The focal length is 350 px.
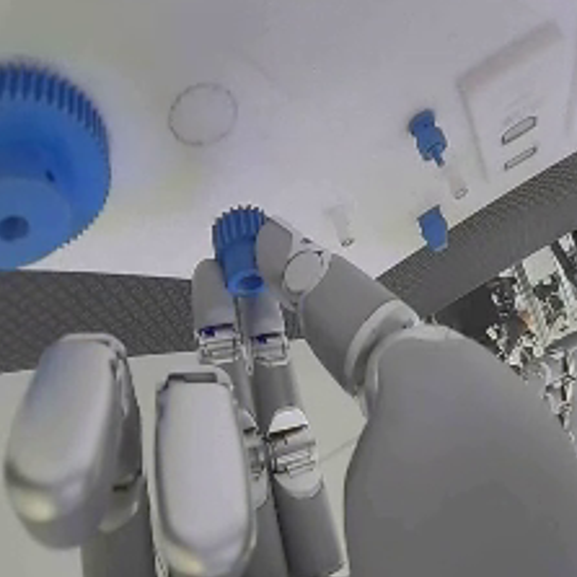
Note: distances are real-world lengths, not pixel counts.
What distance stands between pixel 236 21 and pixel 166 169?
55 millimetres

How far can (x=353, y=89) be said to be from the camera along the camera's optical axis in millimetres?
133

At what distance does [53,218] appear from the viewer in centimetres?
9.5

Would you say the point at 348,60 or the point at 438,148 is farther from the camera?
the point at 438,148

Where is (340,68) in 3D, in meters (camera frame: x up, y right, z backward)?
(0.065, 0.017, -0.122)

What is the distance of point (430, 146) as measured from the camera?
0.155m

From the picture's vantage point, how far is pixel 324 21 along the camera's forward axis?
0.340ft

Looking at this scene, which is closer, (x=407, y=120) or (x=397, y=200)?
(x=407, y=120)

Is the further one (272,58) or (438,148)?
(438,148)

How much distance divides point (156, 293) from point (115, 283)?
0.113 ft

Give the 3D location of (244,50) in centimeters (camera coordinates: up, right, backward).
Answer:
(6.0, -1.5, -10.4)

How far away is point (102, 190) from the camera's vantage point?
109mm

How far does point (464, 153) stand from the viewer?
0.197 meters

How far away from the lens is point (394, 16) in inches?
4.19

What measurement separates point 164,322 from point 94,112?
0.586 feet

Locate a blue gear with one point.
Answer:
(11, 164)

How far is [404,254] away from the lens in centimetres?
32.5

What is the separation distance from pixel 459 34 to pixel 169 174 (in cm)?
12.1
